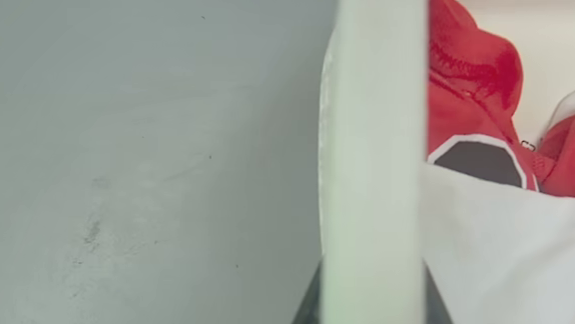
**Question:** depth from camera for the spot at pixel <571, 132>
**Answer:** 217 millimetres

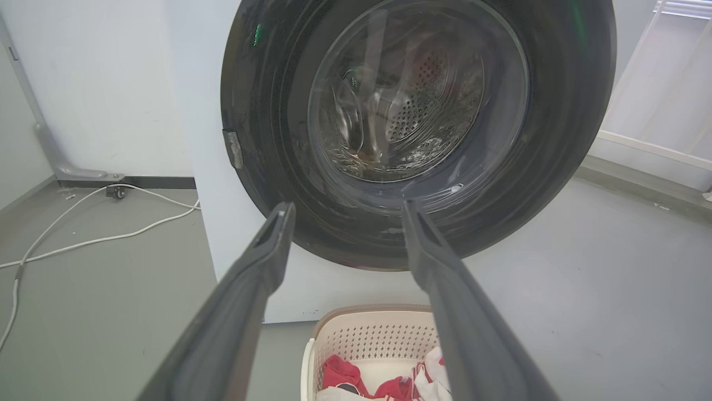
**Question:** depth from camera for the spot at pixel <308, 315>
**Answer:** 602 millimetres

